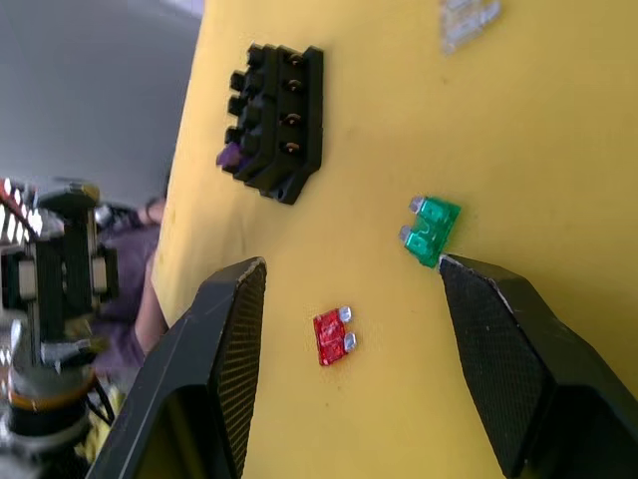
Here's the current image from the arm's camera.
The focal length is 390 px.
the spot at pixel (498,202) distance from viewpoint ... 3.9in.
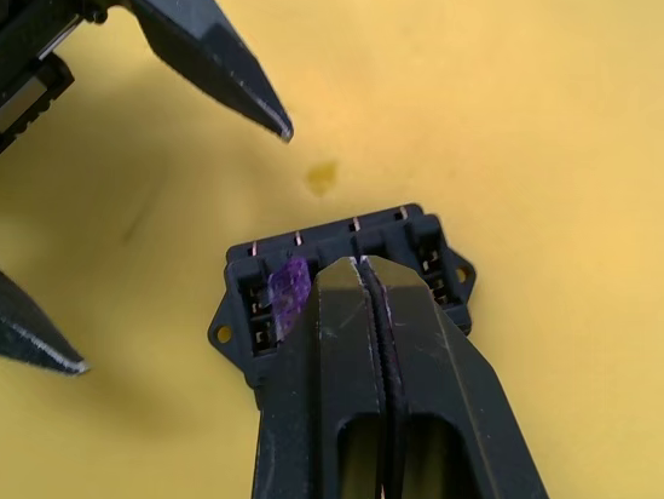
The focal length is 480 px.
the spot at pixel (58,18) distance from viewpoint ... 5.2in.
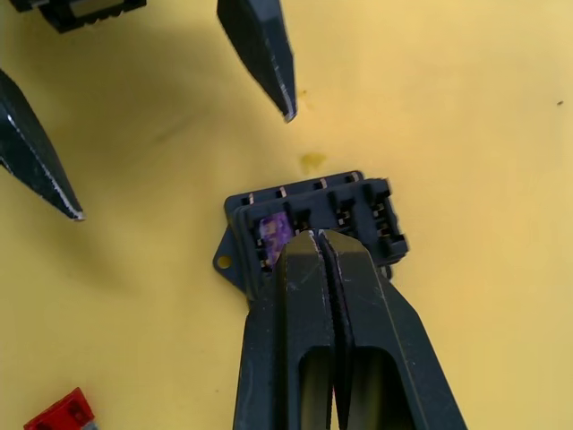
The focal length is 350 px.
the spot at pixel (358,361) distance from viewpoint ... 2.4in.
